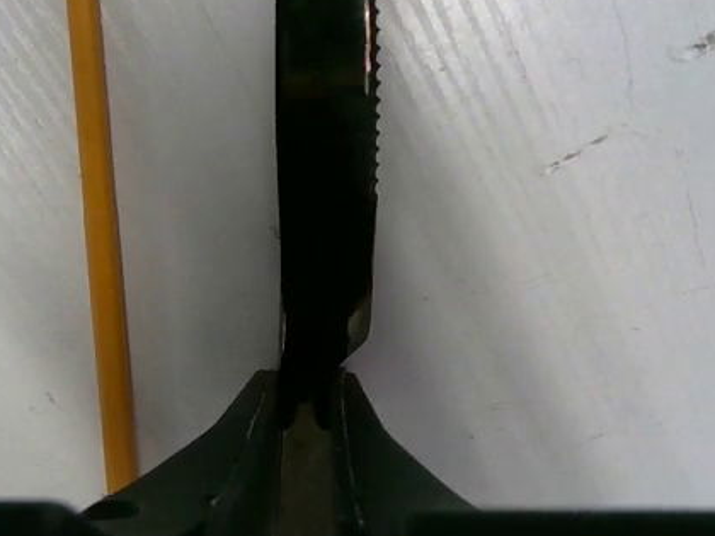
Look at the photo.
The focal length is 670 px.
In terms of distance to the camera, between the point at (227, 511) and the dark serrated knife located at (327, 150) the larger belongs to the dark serrated knife located at (327, 150).
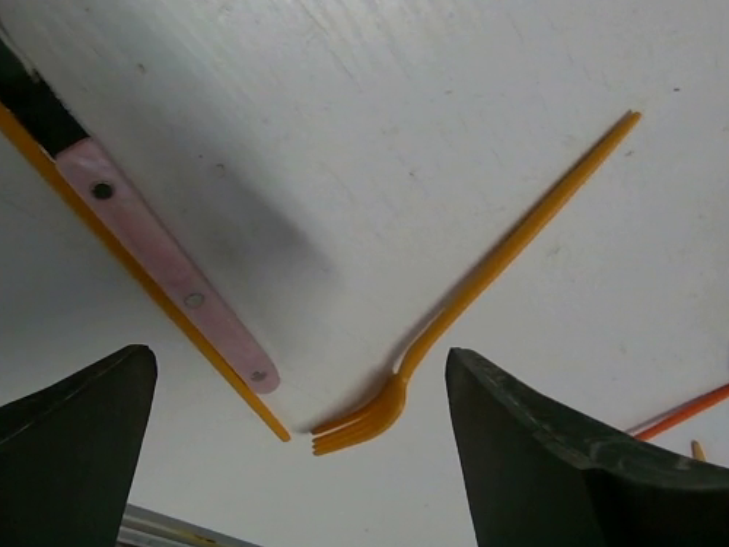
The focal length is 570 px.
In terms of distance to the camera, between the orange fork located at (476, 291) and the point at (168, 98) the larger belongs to the orange fork located at (476, 291).
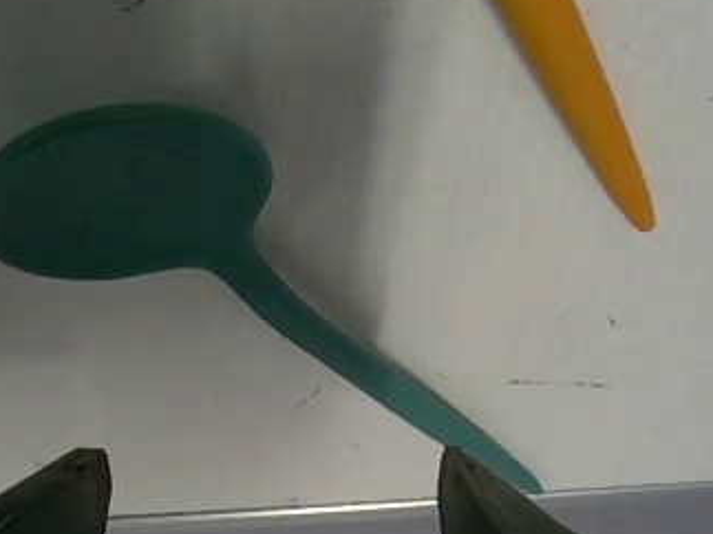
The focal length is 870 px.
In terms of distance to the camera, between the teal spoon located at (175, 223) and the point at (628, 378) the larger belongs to the point at (628, 378).
